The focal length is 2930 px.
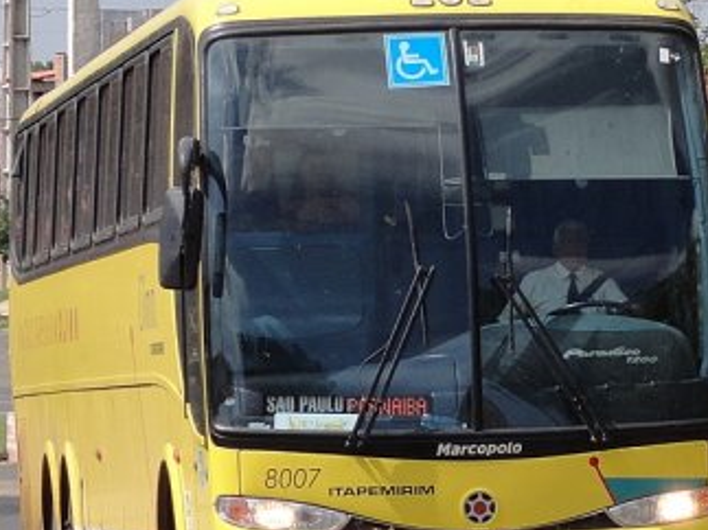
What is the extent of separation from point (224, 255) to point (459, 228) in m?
1.17

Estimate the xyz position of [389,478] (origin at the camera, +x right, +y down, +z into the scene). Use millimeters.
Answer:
(169, 1029, 14087)

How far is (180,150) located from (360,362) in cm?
138

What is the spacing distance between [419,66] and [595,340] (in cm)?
167

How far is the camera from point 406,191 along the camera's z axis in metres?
14.6

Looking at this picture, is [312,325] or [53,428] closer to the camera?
[312,325]

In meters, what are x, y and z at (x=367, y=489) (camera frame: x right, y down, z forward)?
(0.06, 1.08, 14.08)

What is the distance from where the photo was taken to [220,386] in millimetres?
14345

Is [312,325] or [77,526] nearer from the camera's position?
[312,325]

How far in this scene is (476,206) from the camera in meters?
14.5

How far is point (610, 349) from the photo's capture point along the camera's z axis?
14455 millimetres

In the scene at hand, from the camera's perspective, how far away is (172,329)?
50.7 feet

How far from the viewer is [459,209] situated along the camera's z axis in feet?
47.6

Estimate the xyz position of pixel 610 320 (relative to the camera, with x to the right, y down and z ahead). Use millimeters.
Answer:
(1272, 277, 14501)

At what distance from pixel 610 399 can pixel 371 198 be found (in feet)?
5.09

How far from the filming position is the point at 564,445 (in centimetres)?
1420

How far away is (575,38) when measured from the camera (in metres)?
15.0

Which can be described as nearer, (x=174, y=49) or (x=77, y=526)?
(x=174, y=49)

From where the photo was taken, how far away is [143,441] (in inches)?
661

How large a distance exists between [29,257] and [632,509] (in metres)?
8.86

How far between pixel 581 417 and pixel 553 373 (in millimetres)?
256
